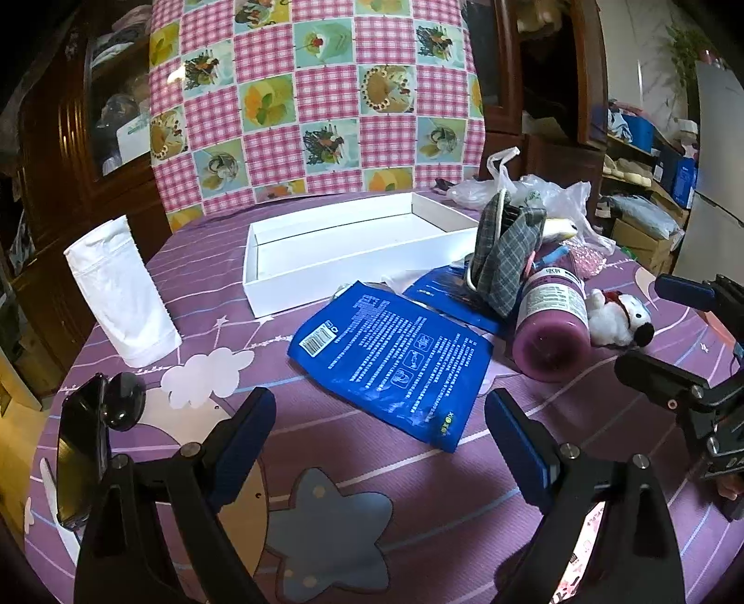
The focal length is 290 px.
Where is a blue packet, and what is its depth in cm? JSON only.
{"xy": [401, 361], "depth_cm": 18.7}
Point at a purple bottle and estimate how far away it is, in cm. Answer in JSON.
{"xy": [551, 347], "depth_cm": 16.1}
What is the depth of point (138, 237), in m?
0.54
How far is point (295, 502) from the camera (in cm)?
12.4
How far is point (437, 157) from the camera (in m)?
0.59
